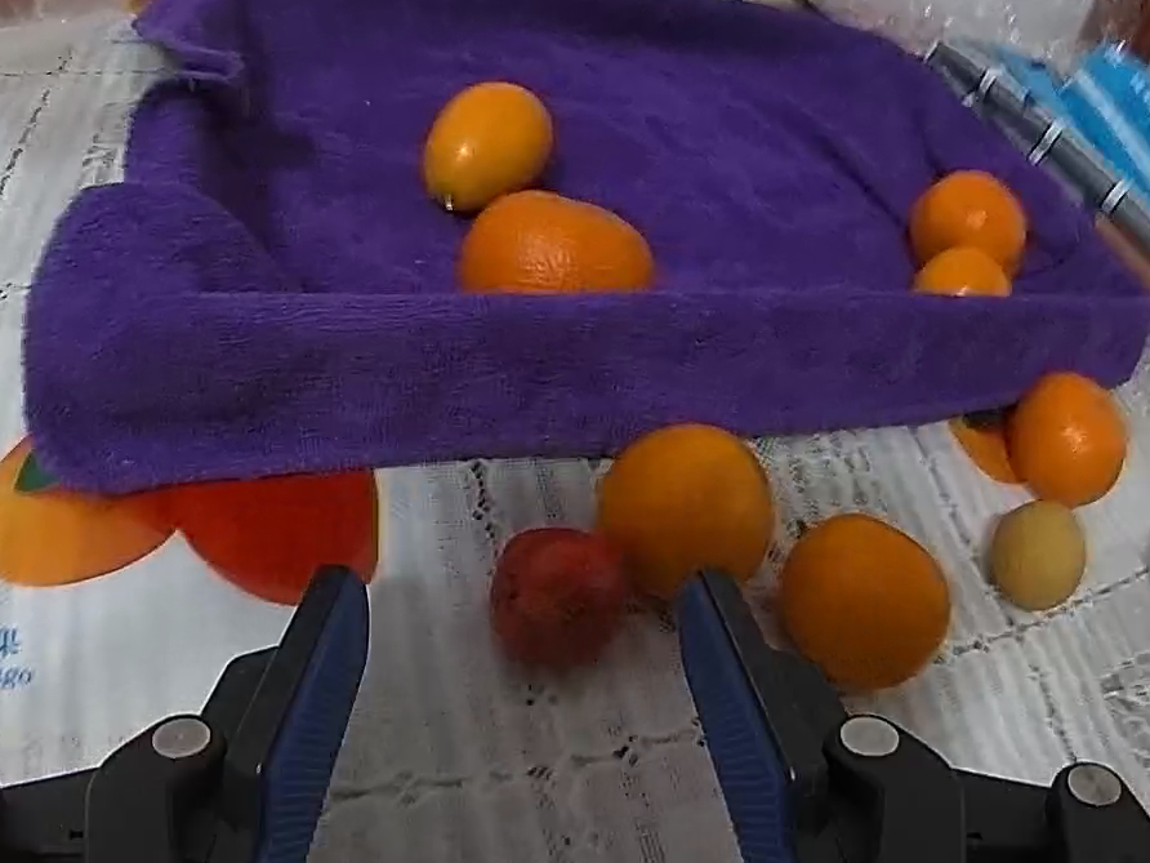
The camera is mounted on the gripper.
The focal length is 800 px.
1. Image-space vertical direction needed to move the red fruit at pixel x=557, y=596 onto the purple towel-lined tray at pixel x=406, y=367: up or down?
Up
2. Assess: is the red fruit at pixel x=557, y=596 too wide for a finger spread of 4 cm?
Nope
